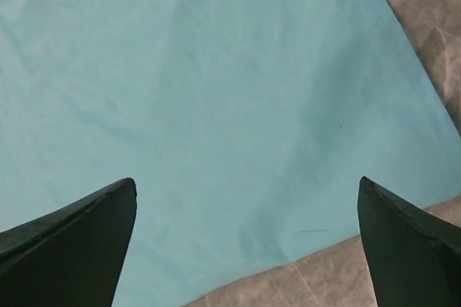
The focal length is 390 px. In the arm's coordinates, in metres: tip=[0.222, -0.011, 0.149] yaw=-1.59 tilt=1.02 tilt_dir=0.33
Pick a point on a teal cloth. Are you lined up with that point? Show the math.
Teal cloth: pixel (216, 54)
Going straight down, the gripper lands at: (353, 177)
Error right in the image ≈ -0.119 m
Error up in the image ≈ 0.104 m
Image right, in the arm's axes = (cos(yaw), sin(yaw)) = (cos(-1.59), sin(-1.59)) = (-0.019, -1.000)
Image up, in the arm's axes = (-sin(yaw), cos(yaw)) = (1.000, -0.019)
Move = error right × image right + error up × image up = -0.119 × (-0.019, -1.000) + 0.104 × (1.000, -0.019) = (0.106, 0.117) m
Goal = tip + move = (0.222, -0.011) + (0.106, 0.117) = (0.328, 0.106) m
Length of the move = √(0.106² + 0.117²) = 0.158 m
Lined up (within 0.02 m)? 0.158 ≥ 0.02, so no
